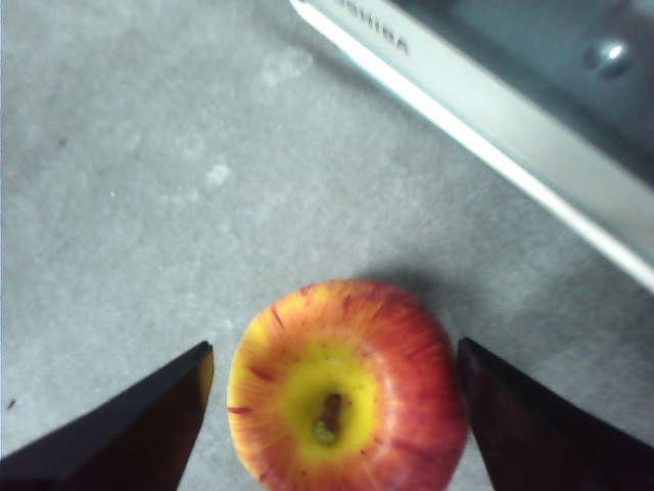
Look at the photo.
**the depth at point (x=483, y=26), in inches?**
about 7.4 in

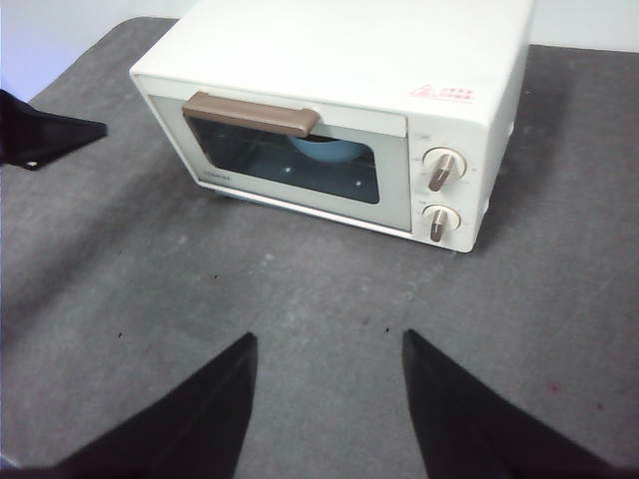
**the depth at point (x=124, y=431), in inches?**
about 3.0 in

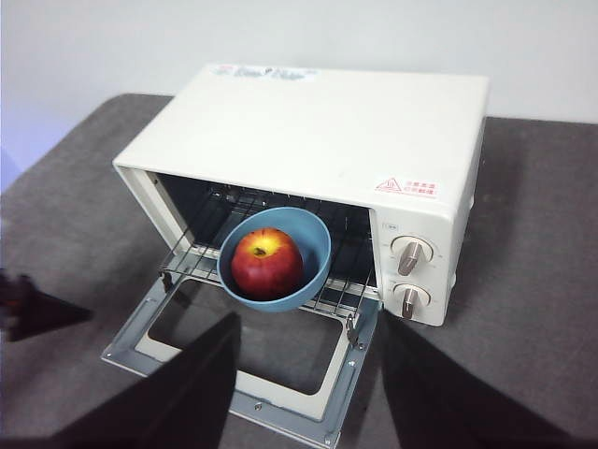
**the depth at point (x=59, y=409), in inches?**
about 19.5 in

